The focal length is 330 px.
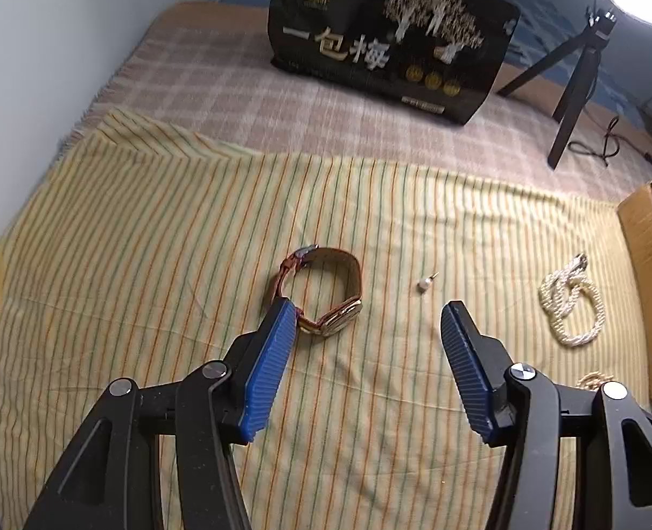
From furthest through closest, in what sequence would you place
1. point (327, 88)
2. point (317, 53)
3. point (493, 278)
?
point (327, 88) > point (317, 53) > point (493, 278)

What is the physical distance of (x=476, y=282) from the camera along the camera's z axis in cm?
24.3

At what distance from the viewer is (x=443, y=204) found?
266mm

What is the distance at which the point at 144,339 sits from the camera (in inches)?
7.69

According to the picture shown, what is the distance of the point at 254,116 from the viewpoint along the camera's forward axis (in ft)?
0.919

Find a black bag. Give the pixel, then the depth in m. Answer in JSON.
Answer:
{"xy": [392, 33], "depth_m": 0.250}

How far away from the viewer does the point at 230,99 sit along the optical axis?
0.937ft

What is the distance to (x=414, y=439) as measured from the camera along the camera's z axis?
19.3 cm

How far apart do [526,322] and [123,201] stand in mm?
338

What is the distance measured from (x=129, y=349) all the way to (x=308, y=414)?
12.5cm

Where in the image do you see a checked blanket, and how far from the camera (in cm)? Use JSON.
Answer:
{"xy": [236, 98], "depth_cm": 28.7}

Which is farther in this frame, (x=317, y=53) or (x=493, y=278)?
(x=317, y=53)

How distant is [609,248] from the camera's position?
27.3 cm

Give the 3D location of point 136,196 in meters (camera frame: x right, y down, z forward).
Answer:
(-0.153, -0.049, 0.231)

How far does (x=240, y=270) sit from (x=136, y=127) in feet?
0.567

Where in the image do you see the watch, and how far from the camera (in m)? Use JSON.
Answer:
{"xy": [327, 297], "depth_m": 0.225}

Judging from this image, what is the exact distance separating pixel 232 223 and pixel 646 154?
2.299 ft

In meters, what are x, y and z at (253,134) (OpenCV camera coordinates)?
(-0.066, -0.112, 0.271)

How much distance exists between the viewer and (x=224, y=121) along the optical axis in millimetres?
274

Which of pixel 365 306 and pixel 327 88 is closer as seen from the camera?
pixel 365 306
